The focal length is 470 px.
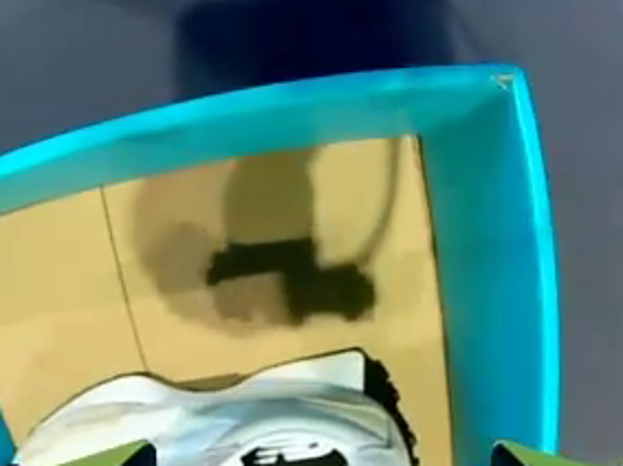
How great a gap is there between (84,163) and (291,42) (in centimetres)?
16.7

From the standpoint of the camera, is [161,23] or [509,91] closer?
[509,91]

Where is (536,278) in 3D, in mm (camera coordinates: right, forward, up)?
(92, 176, -17)

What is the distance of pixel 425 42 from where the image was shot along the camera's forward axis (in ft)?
0.980

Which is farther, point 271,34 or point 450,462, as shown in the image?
point 450,462

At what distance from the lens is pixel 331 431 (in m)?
0.224

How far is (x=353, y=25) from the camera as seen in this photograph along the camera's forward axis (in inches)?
11.61

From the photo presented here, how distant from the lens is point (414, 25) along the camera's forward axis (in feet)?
0.975

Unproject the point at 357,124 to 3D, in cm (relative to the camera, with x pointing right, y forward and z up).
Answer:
(2.3, 23.3, 5.6)

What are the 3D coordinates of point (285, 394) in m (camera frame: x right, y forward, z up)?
(-0.016, 0.266, -0.096)

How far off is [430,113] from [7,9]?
321 millimetres

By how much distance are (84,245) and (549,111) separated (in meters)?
0.346

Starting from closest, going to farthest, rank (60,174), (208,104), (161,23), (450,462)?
1. (208,104)
2. (60,174)
3. (161,23)
4. (450,462)

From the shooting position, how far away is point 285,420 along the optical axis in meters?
0.232

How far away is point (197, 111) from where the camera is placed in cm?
15.9

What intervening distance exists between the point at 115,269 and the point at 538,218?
0.844 feet

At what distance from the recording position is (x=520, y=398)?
0.657 feet

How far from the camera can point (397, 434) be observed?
0.792 ft

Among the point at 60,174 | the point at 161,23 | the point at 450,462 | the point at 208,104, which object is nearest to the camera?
the point at 208,104

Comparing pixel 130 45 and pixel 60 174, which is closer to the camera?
pixel 60 174

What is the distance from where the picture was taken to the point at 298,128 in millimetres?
219

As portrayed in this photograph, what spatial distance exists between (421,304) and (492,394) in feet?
0.286

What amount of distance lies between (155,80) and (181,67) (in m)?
0.020
